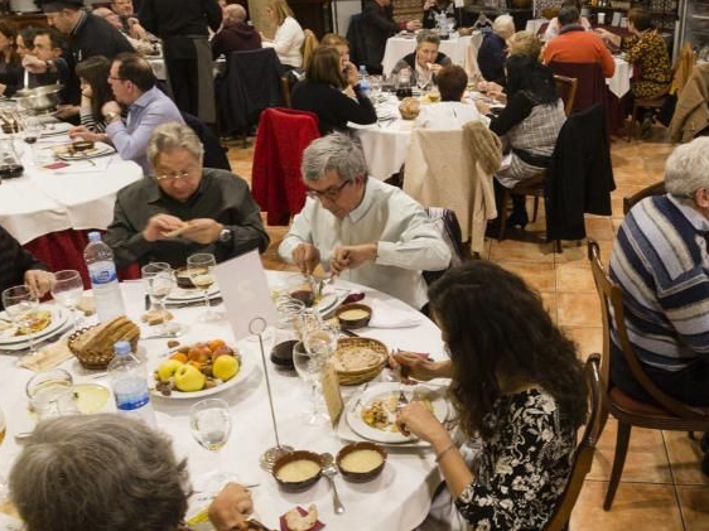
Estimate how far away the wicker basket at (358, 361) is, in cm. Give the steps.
Endpoints: (333, 358), (388, 358)
Real size ≈ 15.2 cm
Size in pixels = 388 − 333 = 55 px
Focal length ≈ 760 px
Depth = focal length × real size ÷ size in pixels = 760 × 15.2 ÷ 55 = 210.0 cm
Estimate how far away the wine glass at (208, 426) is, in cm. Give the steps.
Endpoints: (211, 400), (211, 451)
Real size ≈ 12.2 cm
Size in pixels = 451 − 400 = 51 px
Depth = focal length × real size ÷ size in pixels = 760 × 12.2 ÷ 51 = 181.8 cm
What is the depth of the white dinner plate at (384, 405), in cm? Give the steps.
Endpoints: (344, 413), (454, 416)
Real size ≈ 28.7 cm
Size in pixels = √((454 − 344)² + (416 − 413)²) = 110 px
Depth = focal length × real size ÷ size in pixels = 760 × 28.7 ÷ 110 = 198.3 cm
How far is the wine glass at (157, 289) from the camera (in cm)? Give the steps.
Endpoints: (157, 262), (164, 322)
Real size ≈ 20.7 cm
Size in pixels = √((164 − 157)² + (322 − 262)²) = 60 px
Depth = focal length × real size ÷ size in pixels = 760 × 20.7 ÷ 60 = 262.2 cm
